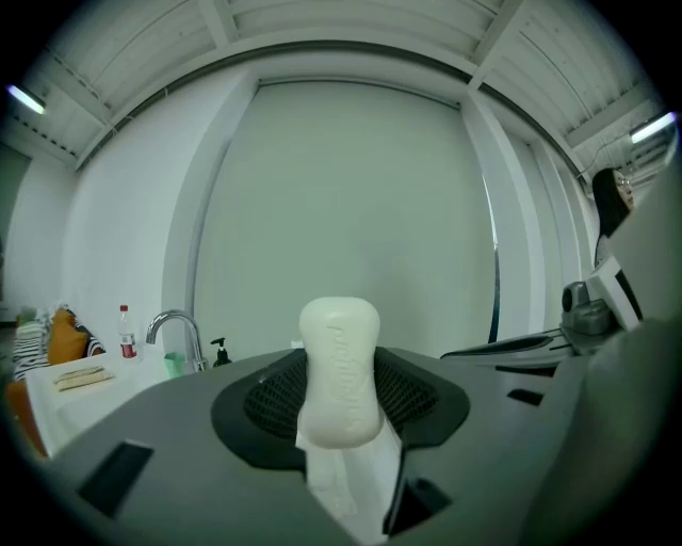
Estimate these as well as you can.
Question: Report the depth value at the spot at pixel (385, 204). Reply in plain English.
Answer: That's 700 mm.

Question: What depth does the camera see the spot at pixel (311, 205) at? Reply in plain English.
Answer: The spot at pixel (311, 205) sits about 672 mm away.

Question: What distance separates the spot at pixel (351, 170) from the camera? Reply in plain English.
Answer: It's roughly 702 mm from the lens.

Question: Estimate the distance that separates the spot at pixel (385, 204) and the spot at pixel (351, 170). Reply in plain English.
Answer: The distance is about 238 mm.

